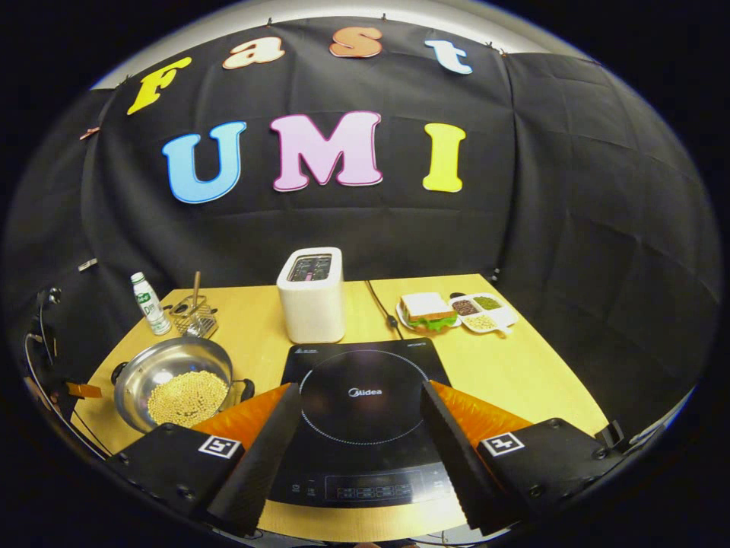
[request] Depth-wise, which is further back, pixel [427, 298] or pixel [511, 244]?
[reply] pixel [511, 244]
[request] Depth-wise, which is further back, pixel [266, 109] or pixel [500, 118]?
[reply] pixel [500, 118]
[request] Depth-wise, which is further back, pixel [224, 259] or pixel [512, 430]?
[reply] pixel [224, 259]
